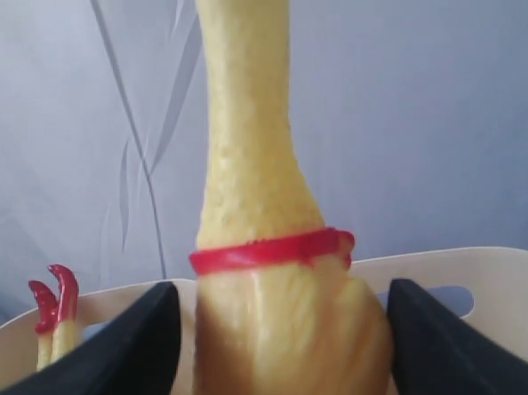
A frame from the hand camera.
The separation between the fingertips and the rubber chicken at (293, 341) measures 2.9 cm.
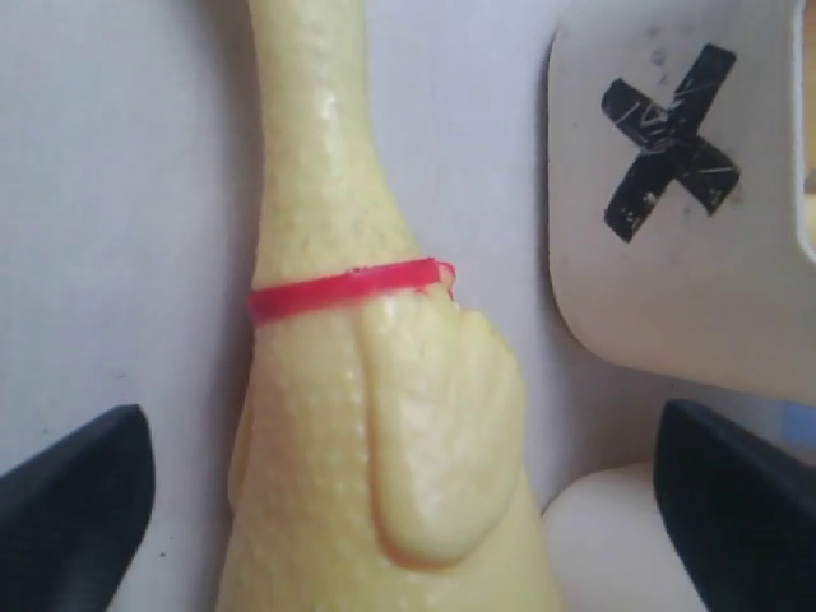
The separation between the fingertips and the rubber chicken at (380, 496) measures 1.1 cm.
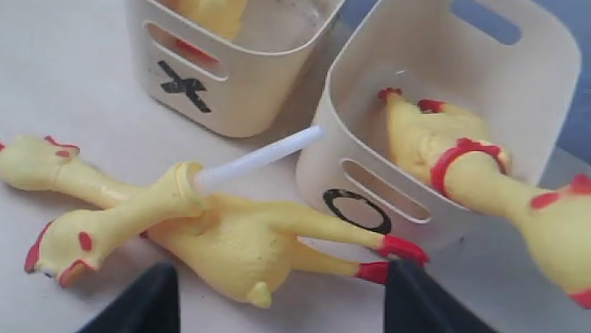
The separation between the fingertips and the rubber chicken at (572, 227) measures 19.8 cm.
